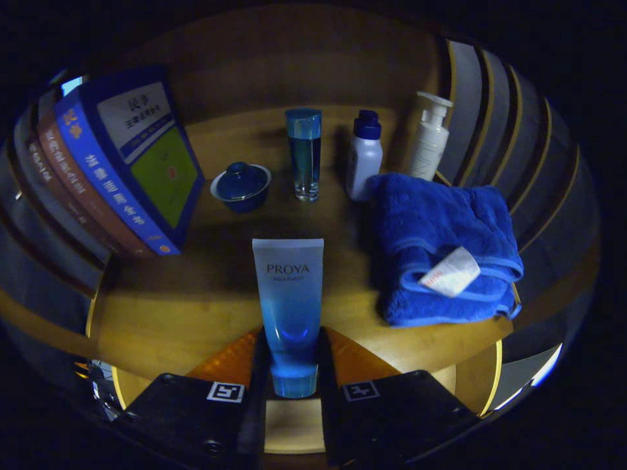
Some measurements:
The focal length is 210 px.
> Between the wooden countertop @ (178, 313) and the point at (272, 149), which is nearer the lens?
the wooden countertop @ (178, 313)
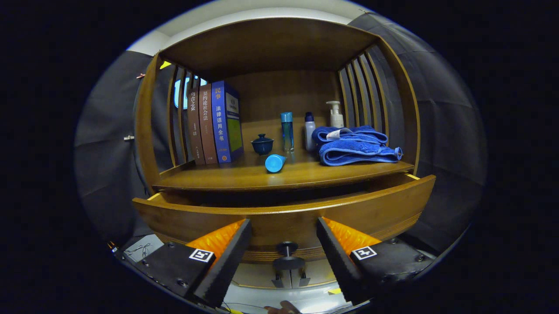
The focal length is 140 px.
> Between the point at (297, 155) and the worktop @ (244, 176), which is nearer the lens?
the worktop @ (244, 176)
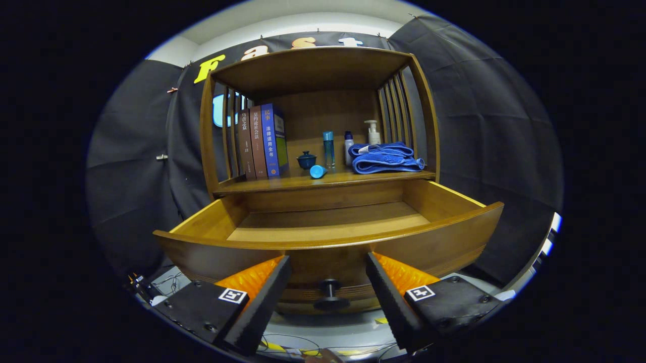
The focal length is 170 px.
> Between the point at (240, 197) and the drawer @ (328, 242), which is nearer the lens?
the drawer @ (328, 242)
